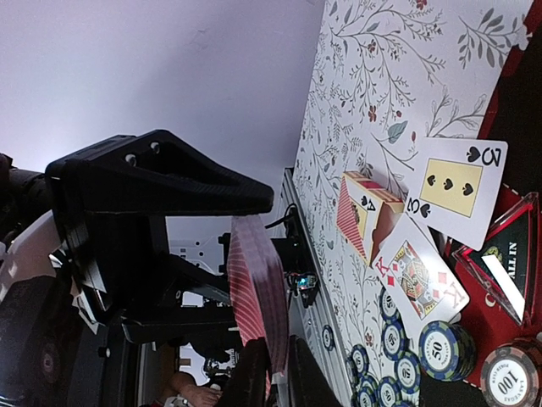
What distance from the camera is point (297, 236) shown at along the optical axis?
0.520m

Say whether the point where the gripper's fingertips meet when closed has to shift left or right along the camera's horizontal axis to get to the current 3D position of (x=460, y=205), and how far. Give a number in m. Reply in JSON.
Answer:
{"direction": "right", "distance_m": 0.114}

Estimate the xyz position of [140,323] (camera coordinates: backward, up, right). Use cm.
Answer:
(-13.2, -6.4, -7.0)

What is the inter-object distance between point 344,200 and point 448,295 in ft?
0.513

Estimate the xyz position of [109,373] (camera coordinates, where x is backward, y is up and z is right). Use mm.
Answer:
(-3138, -2424, -2305)

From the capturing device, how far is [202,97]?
53.7 centimetres

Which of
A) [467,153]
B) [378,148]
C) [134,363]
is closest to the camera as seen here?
[467,153]

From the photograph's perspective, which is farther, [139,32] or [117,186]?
[139,32]

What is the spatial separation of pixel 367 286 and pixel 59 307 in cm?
27.6

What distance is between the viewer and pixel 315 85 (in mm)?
450

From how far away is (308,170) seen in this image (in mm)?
496

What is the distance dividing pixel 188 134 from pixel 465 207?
54.6cm

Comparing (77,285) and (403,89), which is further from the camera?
(403,89)

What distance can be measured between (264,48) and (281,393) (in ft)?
2.654

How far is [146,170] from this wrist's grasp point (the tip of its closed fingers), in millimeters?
85

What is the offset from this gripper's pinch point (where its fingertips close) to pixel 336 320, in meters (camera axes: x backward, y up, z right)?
(-0.265, -0.107, 0.084)

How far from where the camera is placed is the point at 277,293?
8.6 centimetres

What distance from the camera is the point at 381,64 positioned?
0.251m

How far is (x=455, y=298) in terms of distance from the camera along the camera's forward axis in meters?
0.157

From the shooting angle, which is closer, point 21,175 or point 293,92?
point 21,175

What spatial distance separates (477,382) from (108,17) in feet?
2.205

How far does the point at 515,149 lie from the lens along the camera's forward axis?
115 millimetres

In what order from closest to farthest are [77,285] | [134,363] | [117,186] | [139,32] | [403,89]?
[117,186] → [77,285] → [403,89] → [139,32] → [134,363]

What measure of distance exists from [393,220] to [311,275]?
0.780ft

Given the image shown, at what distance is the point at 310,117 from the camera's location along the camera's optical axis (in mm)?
484

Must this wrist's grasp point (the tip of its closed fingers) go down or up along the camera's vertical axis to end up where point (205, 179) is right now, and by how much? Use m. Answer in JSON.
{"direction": "up", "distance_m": 0.063}

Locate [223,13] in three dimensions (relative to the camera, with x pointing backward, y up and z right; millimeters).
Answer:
(-433, 332, -88)
